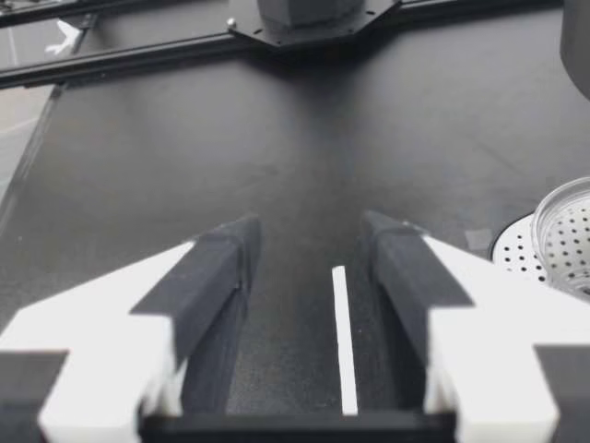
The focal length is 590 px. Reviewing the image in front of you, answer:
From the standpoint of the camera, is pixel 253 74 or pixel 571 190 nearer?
pixel 571 190

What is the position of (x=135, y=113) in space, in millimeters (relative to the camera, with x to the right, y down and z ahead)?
(-167, -124, 626)

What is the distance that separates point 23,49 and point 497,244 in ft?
2.190

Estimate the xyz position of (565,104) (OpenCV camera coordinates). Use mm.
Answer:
(247, -113, 530)

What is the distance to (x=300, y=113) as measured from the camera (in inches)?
23.01

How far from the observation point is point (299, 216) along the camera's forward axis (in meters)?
0.487

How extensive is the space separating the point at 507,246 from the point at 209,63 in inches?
16.60

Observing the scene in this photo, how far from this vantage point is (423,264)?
3.33 inches

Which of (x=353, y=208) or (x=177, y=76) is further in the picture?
(x=177, y=76)

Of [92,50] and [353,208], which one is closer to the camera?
[353,208]

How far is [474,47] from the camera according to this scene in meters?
0.617

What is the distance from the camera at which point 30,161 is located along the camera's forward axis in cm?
59.5

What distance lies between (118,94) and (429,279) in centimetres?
63.8

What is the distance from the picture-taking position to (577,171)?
1.547ft

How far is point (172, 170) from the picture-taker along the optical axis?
552 millimetres

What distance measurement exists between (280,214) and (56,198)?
218 millimetres

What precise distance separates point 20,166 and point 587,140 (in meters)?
0.532

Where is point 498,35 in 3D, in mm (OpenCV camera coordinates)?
(220, -208, 626)

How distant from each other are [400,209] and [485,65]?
8.55 inches

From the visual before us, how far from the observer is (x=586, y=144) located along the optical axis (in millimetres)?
491

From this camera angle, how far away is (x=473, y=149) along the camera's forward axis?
1.677ft
